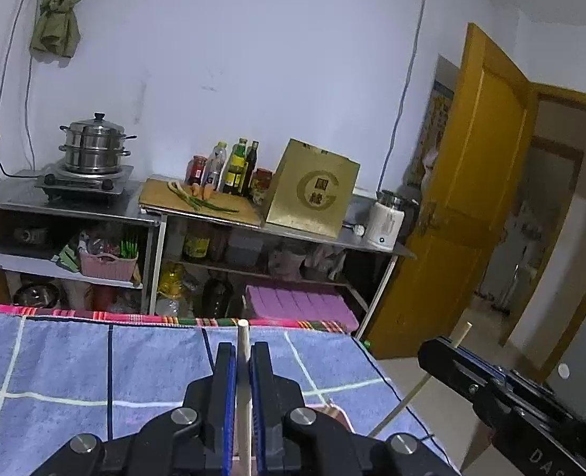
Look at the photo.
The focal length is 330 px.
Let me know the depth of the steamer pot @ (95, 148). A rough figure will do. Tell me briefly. 1.0 m from the camera.
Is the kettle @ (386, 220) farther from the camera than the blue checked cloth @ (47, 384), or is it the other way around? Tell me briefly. Farther: the kettle
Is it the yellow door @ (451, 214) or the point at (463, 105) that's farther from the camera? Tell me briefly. Farther: the yellow door @ (451, 214)
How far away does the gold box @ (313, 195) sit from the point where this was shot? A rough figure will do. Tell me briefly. About 1.2 m from the camera.
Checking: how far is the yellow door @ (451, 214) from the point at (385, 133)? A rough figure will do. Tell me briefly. roughly 0.6 m
